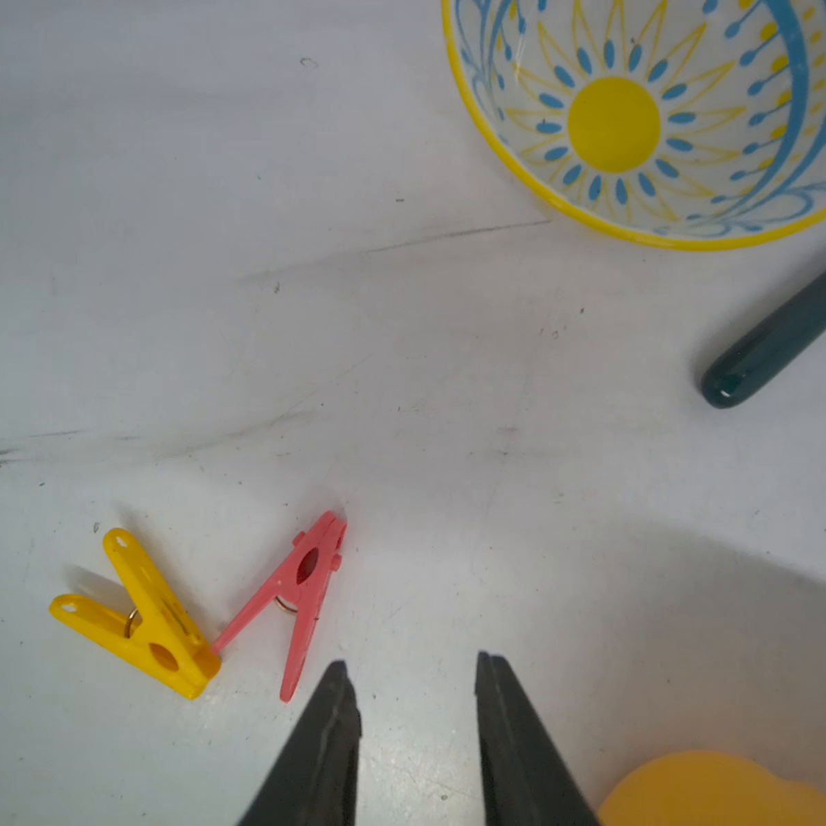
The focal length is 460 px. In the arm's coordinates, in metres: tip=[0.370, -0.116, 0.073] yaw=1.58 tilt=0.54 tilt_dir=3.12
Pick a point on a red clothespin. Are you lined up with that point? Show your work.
Red clothespin: pixel (297, 583)
Where the gripper would land: (396, 587)
Error right in the image ≈ -0.031 m
Error up in the image ≈ 0.004 m
Image right, in the arm's axes = (cos(yaw), sin(yaw)) = (cos(1.58), sin(1.58)) = (-0.009, 1.000)
Image up, in the arm's axes = (-sin(yaw), cos(yaw)) = (-1.000, -0.009)
Move = error right * image right + error up * image up = -0.031 * (-0.009, 1.000) + 0.004 * (-1.000, -0.009) = (-0.004, -0.031) m
Goal = tip + move = (0.370, -0.116) + (-0.004, -0.031) = (0.366, -0.147) m
Length of the move = sqrt((-0.004)^2 + (-0.031)^2) = 0.031 m
Lined up (within 0.02 m)? 0.031 >= 0.02, so no
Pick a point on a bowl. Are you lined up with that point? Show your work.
Bowl: pixel (696, 124)
Where the gripper would land: (396, 587)
Error right in the image ≈ 0.100 m
Error up in the image ≈ 0.145 m
Image right, in the arm's axes = (cos(yaw), sin(yaw)) = (cos(1.58), sin(1.58)) = (-0.009, 1.000)
Image up, in the arm's axes = (-sin(yaw), cos(yaw)) = (-1.000, -0.009)
Move = error right * image right + error up * image up = 0.100 * (-0.009, 1.000) + 0.145 * (-1.000, -0.009) = (-0.146, 0.099) m
Goal = tip + move = (0.370, -0.116) + (-0.146, 0.099) = (0.224, -0.017) m
Length of the move = sqrt((-0.146)^2 + 0.099^2) = 0.176 m
Lined up (within 0.02 m)? 0.176 >= 0.02, so no
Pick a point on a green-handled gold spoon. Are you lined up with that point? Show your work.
Green-handled gold spoon: pixel (784, 334)
Where the gripper would land: (396, 587)
Error right in the image ≈ 0.126 m
Error up in the image ≈ 0.078 m
Image right, in the arm's axes = (cos(yaw), sin(yaw)) = (cos(1.58), sin(1.58)) = (-0.009, 1.000)
Image up, in the arm's axes = (-sin(yaw), cos(yaw)) = (-1.000, -0.009)
Move = error right * image right + error up * image up = 0.126 * (-0.009, 1.000) + 0.078 * (-1.000, -0.009) = (-0.079, 0.125) m
Goal = tip + move = (0.370, -0.116) + (-0.079, 0.125) = (0.291, 0.009) m
Length of the move = sqrt((-0.079)^2 + 0.125^2) = 0.148 m
Lined up (within 0.02 m)? 0.148 >= 0.02, so no
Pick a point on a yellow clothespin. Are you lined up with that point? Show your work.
Yellow clothespin: pixel (160, 643)
Where the gripper would land: (396, 587)
Error right in the image ≈ -0.074 m
Error up in the image ≈ -0.014 m
Image right, in the arm's axes = (cos(yaw), sin(yaw)) = (cos(1.58), sin(1.58)) = (-0.009, 1.000)
Image up, in the arm's axes = (-sin(yaw), cos(yaw)) = (-1.000, -0.009)
Move = error right * image right + error up * image up = -0.074 * (-0.009, 1.000) + (-0.014) * (-1.000, -0.009) = (0.015, -0.074) m
Goal = tip + move = (0.370, -0.116) + (0.015, -0.074) = (0.385, -0.190) m
Length of the move = sqrt(0.015^2 + (-0.074)^2) = 0.076 m
Lined up (within 0.02 m)? 0.076 >= 0.02, so no
